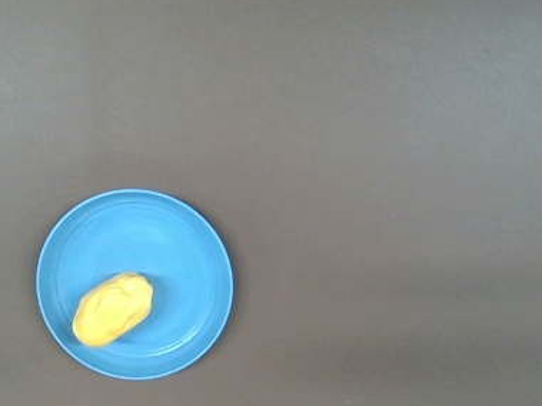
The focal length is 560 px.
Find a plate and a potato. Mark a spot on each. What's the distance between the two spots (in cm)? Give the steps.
Plate: at (126, 229), depth ≈ 56.8 cm
Potato: at (113, 308), depth ≈ 53.2 cm
Offset across the image ≈ 7.9 cm
Depth offset = 56.8 - 53.2 = 3.6 cm
Straight-line distance = √(offset across the image² + depth offset²) = √(7.9² + 3.6²) = 8.7 cm
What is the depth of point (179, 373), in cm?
60.6
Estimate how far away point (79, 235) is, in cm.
56.6
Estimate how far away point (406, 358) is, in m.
0.600
